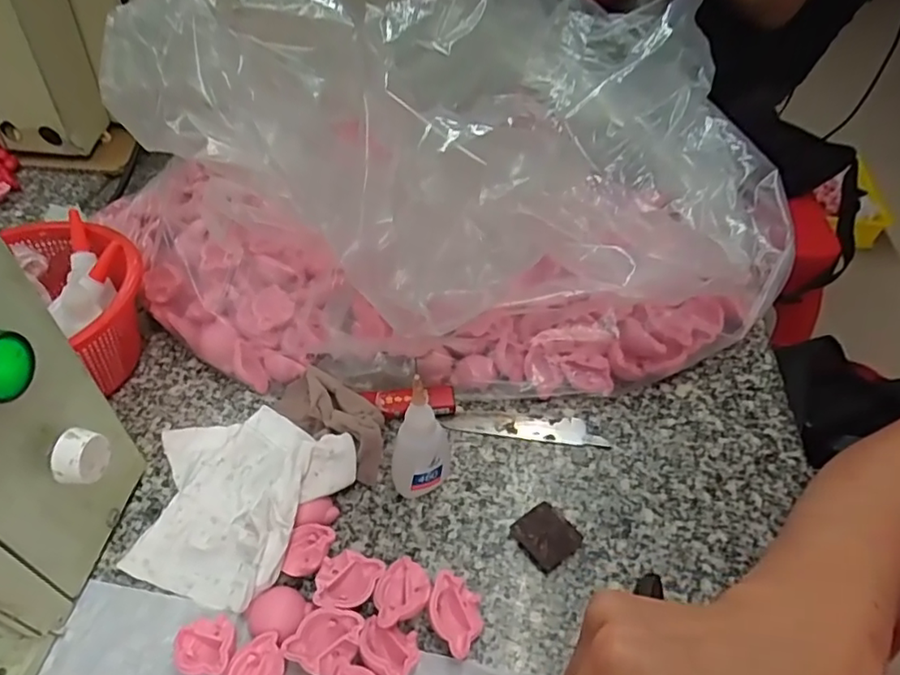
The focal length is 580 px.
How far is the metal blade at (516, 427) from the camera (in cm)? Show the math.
Edges: (442, 420), (605, 439)
Actual size: about 10.4 cm
Apparent size = sqrt((605 - 442)^2 + (439 - 420)^2) = 164 px
Distance from the camera = focal length * actual size / apparent size = 580 * 10.4 / 164 = 36.8 cm
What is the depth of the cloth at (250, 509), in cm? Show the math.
Edges: (271, 407), (201, 605)
Actual size: about 11.8 cm
Apparent size = sqrt((271 - 201)^2 + (605 - 407)^2) = 210 px
Distance from the camera = focal length * actual size / apparent size = 580 * 11.8 / 210 = 32.6 cm
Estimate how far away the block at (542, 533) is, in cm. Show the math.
Edges: (527, 512), (566, 558)
Actual size: about 3.3 cm
Apparent size = sqrt((566 - 527)^2 + (558 - 512)^2) = 60 px
Distance from the camera = focal length * actual size / apparent size = 580 * 3.3 / 60 = 31.9 cm
